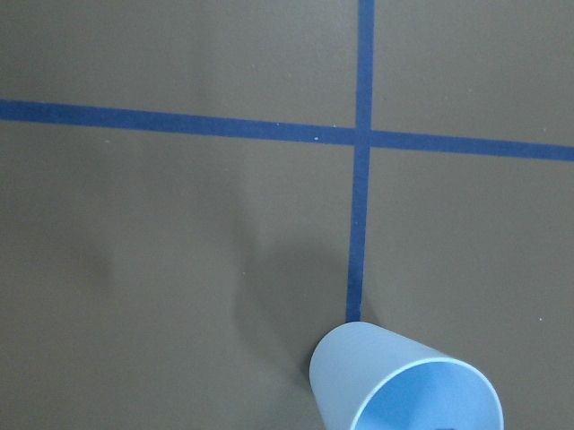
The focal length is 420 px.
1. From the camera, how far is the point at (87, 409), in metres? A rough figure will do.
0.23
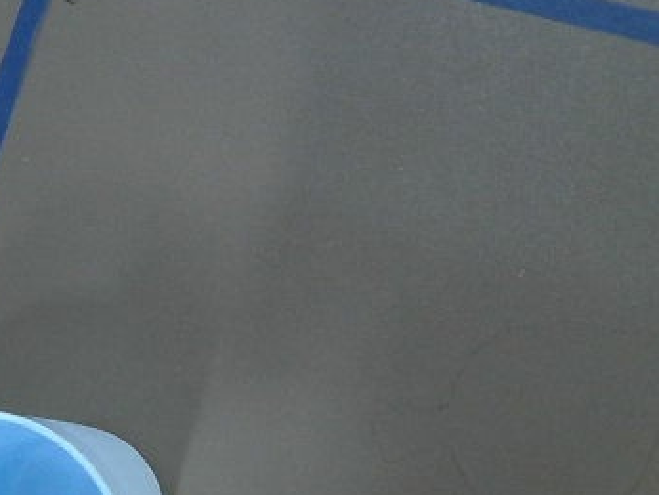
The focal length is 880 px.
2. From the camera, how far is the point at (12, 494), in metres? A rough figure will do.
0.27
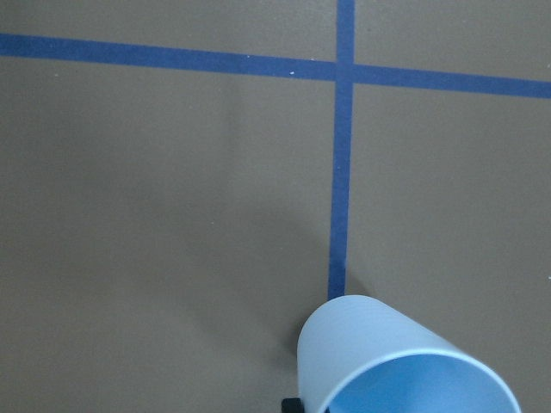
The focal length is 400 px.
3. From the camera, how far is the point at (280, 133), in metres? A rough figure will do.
0.21
